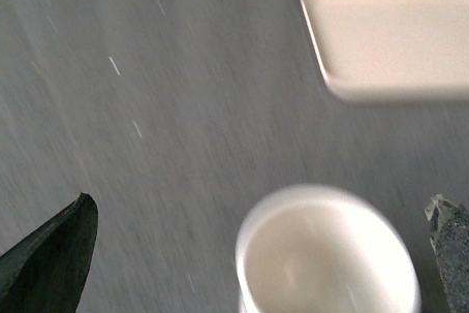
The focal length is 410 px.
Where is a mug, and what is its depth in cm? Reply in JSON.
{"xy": [326, 278], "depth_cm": 29.5}
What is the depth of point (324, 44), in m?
0.48
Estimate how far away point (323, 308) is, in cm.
28.2
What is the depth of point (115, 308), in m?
0.28
